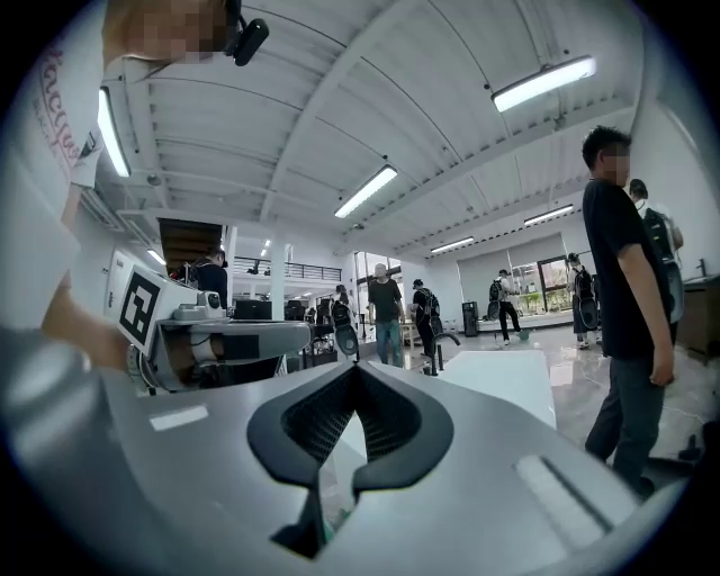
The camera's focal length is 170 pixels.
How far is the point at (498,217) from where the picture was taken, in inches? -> 112.4
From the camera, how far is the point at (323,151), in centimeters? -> 167.3
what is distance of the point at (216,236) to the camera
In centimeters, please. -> 271.8
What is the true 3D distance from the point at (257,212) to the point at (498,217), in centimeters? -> 474.5
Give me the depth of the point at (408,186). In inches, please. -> 93.1
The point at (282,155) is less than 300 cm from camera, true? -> yes
